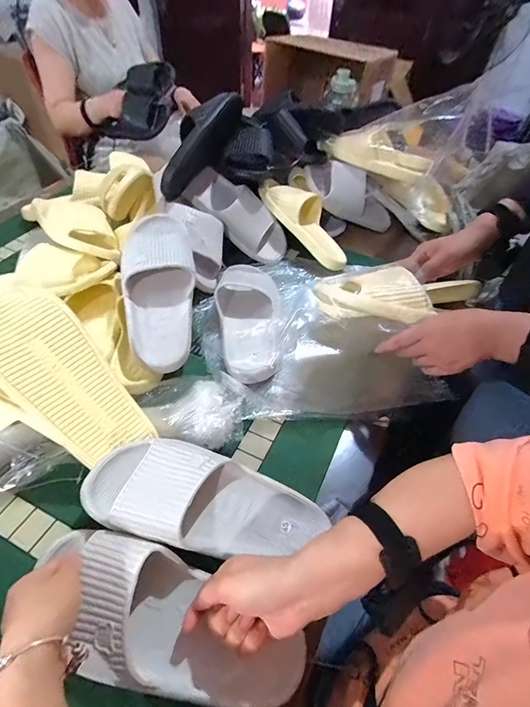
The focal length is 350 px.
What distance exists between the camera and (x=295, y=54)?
117.4cm

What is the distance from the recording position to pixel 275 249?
0.78 meters

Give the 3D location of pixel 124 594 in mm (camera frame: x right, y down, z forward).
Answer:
(-122, 211, 300)

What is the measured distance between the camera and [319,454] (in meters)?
0.48

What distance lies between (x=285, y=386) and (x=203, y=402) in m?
0.14

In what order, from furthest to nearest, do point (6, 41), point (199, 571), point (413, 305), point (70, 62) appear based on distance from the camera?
point (6, 41) → point (70, 62) → point (413, 305) → point (199, 571)

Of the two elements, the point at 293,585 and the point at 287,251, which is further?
the point at 287,251

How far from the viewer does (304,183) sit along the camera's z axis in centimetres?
84.0

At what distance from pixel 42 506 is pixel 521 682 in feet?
1.56

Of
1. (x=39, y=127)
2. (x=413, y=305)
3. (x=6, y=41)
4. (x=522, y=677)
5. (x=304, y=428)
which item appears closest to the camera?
(x=522, y=677)

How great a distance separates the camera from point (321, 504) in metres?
0.43

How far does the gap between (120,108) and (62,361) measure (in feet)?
3.46

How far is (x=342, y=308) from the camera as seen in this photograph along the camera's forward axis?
1.594 feet

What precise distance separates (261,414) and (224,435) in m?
0.07

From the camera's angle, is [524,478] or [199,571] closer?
[524,478]

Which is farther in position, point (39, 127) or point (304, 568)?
point (39, 127)

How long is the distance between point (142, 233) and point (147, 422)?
310mm

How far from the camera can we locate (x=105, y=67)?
1226 millimetres

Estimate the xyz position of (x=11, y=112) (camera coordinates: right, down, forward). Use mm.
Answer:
(-1447, -1372, 2147)

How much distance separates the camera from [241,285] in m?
0.61

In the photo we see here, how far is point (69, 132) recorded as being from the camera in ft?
4.15

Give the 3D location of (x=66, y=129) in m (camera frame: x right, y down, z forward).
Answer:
(-0.668, -0.753, 1.254)

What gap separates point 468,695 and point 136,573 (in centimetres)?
26.4
